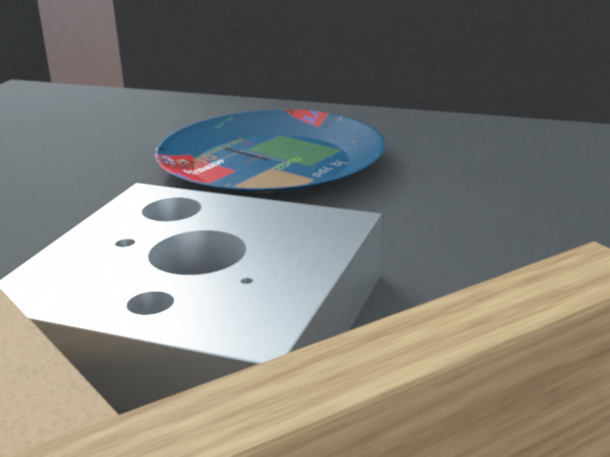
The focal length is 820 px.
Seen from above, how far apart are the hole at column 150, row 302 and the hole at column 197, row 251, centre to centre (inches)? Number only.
1.7

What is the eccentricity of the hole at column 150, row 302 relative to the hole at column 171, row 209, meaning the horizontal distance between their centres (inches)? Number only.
3.3

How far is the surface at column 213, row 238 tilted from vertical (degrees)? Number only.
0

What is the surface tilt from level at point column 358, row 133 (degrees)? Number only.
29

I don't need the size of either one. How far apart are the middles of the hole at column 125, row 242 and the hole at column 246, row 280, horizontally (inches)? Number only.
2.6

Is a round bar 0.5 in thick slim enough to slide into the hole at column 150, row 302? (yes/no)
Yes.

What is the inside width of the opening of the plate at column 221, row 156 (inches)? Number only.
5.5

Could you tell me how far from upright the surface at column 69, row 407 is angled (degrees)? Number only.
90

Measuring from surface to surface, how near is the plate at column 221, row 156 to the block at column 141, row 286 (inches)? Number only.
1.8

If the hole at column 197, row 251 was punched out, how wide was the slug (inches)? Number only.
1.6

